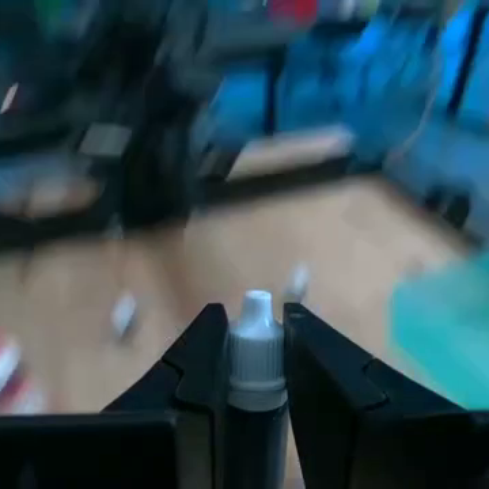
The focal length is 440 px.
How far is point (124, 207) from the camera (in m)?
0.608
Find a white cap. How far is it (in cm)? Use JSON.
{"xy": [257, 382], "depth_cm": 9.5}
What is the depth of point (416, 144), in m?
2.587
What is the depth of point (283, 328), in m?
0.095
